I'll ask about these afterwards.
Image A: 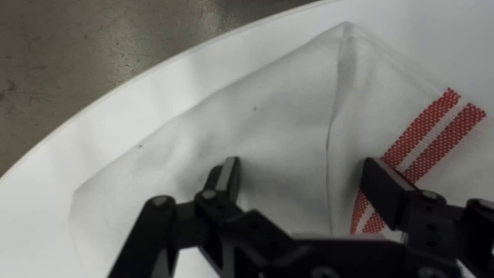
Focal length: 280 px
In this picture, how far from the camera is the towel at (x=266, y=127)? ~153 mm.
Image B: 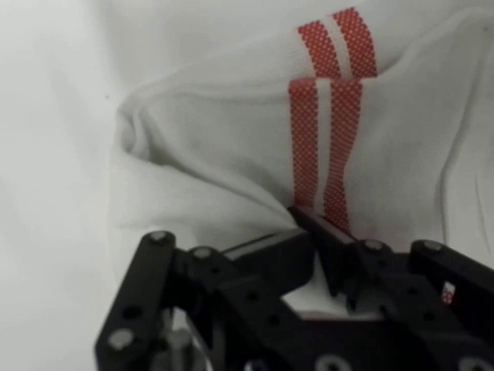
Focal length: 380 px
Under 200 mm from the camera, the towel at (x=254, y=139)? Yes.
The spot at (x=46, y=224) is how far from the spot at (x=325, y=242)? ~123 mm.
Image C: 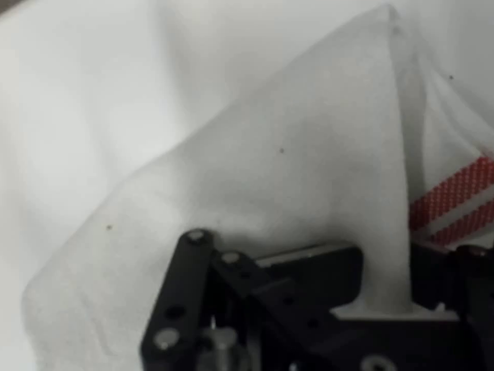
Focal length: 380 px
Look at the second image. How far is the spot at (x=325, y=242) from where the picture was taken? ~142 mm.
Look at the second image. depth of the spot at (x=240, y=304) ~91 mm.
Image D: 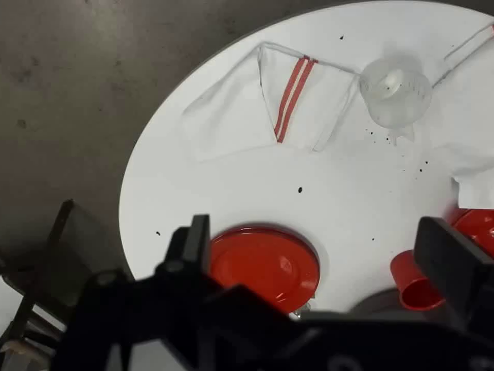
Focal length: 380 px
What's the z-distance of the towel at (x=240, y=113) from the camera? ~613 mm.
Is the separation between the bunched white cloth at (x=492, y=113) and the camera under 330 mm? No.
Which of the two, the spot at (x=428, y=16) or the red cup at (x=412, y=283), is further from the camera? The red cup at (x=412, y=283).
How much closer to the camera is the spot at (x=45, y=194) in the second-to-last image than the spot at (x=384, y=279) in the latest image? 646 mm.
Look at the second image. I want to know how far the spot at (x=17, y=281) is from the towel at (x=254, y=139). ~134 mm.
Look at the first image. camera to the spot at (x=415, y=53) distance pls ~148 mm.
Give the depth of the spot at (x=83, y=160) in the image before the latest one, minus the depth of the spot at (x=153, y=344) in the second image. 62 mm.
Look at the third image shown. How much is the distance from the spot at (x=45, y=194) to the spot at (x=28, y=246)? ~25 mm.
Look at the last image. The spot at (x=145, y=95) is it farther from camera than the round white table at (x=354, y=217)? Yes.
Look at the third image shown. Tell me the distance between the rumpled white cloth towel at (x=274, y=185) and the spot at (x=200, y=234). ~33 mm.
